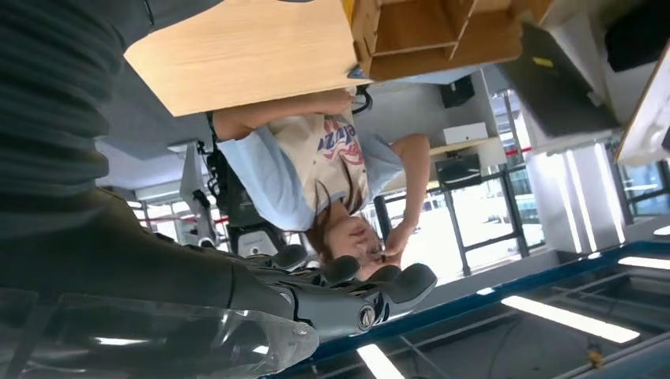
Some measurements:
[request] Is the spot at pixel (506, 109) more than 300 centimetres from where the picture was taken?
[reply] yes
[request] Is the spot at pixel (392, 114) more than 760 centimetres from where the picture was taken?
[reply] no
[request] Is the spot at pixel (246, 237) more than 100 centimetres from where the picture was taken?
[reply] yes
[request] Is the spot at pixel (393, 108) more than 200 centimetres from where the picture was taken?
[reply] yes
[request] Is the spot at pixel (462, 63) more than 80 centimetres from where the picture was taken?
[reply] no
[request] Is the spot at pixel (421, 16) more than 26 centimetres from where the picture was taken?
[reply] yes
